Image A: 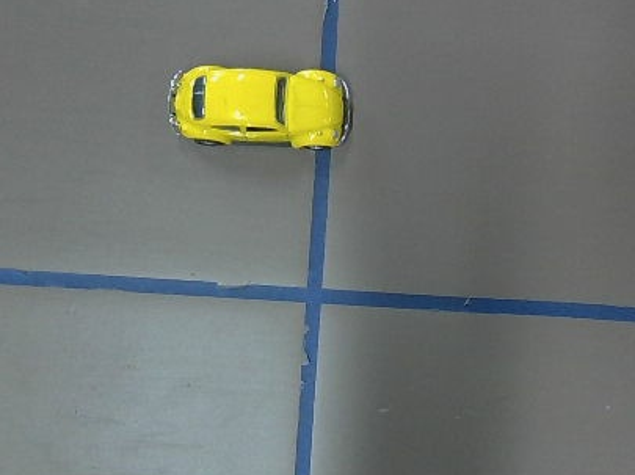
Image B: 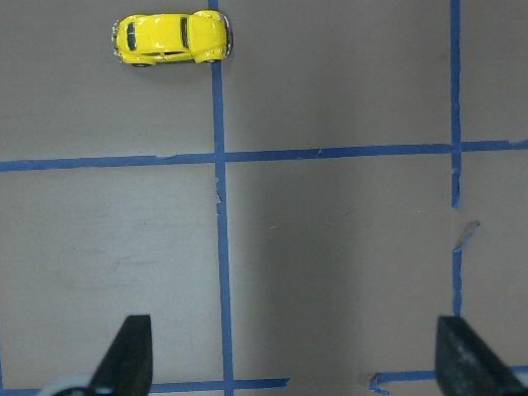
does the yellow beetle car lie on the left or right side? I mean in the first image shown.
left
